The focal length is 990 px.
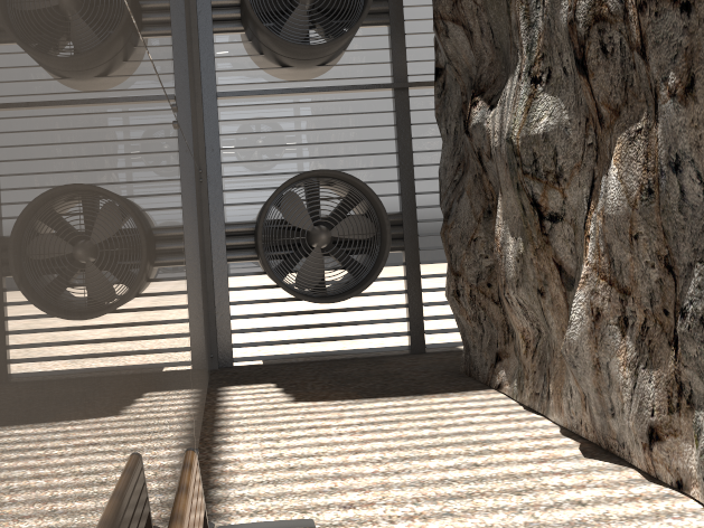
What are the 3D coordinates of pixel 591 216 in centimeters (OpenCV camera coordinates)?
(169, -34, 713)

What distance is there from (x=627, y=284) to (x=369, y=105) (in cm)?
736

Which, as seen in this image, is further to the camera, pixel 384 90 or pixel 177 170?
pixel 384 90

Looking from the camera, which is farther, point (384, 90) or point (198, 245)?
point (384, 90)

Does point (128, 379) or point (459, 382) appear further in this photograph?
point (459, 382)

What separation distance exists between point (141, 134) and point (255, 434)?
490 centimetres

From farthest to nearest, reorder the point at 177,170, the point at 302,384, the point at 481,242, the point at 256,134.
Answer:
1. the point at 256,134
2. the point at 302,384
3. the point at 481,242
4. the point at 177,170

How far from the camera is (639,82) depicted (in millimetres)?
6211

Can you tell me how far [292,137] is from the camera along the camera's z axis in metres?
13.2

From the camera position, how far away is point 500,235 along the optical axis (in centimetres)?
914

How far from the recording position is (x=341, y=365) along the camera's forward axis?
12607 mm

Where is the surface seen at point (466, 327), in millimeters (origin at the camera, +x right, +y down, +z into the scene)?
(1205, 665, 10638)

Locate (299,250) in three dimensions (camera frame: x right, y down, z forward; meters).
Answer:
(-0.69, -0.18, 12.89)

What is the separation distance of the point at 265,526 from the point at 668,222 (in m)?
3.13

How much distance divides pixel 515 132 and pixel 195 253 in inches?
124

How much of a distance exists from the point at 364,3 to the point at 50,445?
1111cm

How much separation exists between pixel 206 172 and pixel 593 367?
7248 millimetres

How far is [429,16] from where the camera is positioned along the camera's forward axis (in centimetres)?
1341

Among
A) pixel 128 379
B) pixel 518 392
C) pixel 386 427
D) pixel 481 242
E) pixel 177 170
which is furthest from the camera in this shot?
pixel 481 242

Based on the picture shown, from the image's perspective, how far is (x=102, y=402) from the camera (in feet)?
7.71

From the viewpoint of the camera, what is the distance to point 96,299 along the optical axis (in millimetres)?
2351

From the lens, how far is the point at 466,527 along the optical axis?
5.50 m

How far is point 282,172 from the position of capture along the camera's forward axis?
13.1m
